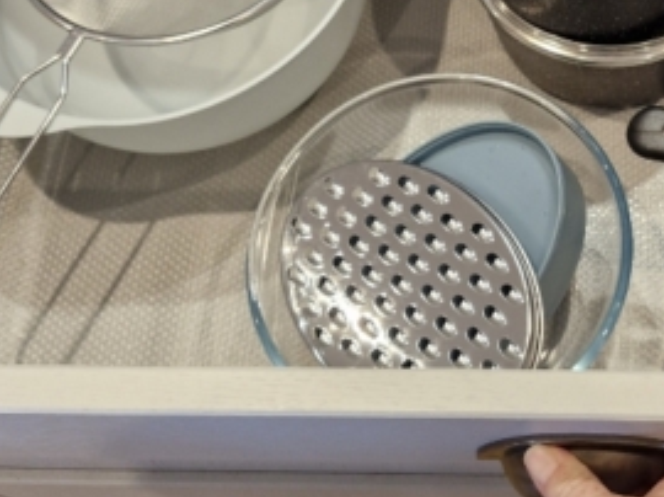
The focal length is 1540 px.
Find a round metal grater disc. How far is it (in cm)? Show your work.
Position in the image: (407, 274)
Endpoints: (288, 225), (542, 330)
Apparent span = √((542 - 288)² + (330 - 225)²) = 275 px
Real span ≈ 15.3 cm
Distance from the camera = focal length · real span / apparent span = 1540 · 15.3 / 275 = 85.7 cm
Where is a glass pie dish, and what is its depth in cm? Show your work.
Position in the image: (411, 134)
Endpoints: (264, 198), (628, 212)
Apparent span = √((628 - 264)² + (212 - 198)²) = 364 px
Real span ≈ 21.7 cm
Distance from the camera = focal length · real span / apparent span = 1540 · 21.7 / 364 = 91.8 cm
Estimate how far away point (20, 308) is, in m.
0.90
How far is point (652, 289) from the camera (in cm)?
90.8
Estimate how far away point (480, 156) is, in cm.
92.4
